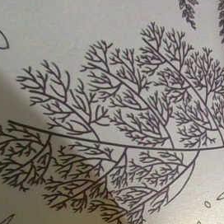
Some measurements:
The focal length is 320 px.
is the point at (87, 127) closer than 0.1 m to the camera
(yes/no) Yes
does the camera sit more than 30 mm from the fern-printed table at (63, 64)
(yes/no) Yes
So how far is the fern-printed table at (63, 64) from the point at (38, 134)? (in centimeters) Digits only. 1.8
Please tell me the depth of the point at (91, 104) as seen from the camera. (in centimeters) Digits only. 8.6
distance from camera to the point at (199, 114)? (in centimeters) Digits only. 9.5
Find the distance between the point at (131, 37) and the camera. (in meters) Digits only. 0.088
